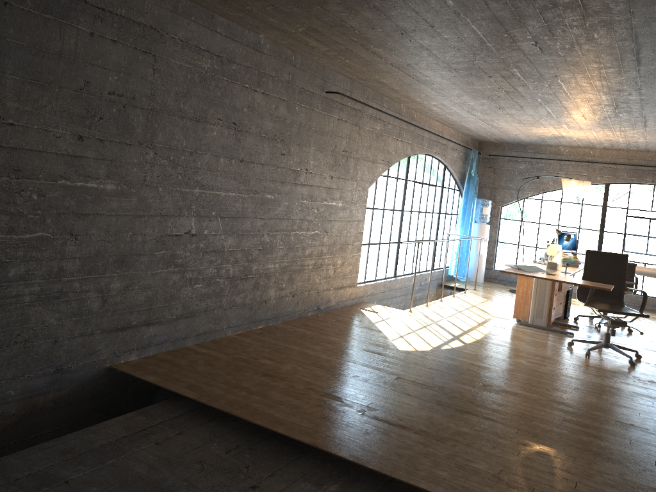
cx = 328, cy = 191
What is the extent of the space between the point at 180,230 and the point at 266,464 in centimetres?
186

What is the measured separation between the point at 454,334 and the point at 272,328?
1903mm

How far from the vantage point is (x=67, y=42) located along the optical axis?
10.5 feet

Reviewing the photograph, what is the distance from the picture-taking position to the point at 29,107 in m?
3.06

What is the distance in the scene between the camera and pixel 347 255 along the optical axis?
6.42 metres

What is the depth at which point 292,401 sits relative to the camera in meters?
3.44

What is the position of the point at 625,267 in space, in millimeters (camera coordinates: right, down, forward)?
(3067, 787, 5828)

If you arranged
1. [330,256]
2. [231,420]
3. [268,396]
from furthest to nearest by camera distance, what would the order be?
[330,256]
[268,396]
[231,420]

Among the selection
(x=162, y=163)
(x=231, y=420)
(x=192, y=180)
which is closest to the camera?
(x=231, y=420)

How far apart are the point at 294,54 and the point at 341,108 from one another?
1018 millimetres

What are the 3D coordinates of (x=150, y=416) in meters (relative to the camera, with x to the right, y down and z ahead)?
(-1.00, 1.27, 3.20)

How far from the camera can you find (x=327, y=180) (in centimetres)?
587

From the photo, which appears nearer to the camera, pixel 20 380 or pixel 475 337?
pixel 20 380

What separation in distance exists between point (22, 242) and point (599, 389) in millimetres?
4242

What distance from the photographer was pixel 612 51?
3993 mm

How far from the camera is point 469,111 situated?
7.24 m

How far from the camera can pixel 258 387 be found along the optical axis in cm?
362

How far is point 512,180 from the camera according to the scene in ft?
33.2

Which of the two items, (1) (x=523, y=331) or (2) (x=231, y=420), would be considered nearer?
(2) (x=231, y=420)

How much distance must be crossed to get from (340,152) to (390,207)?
26.4 metres

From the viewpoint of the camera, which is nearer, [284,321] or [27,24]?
[27,24]

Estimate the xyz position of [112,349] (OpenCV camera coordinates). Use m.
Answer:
(-1.41, 1.04, 3.71)

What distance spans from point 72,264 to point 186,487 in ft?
5.02
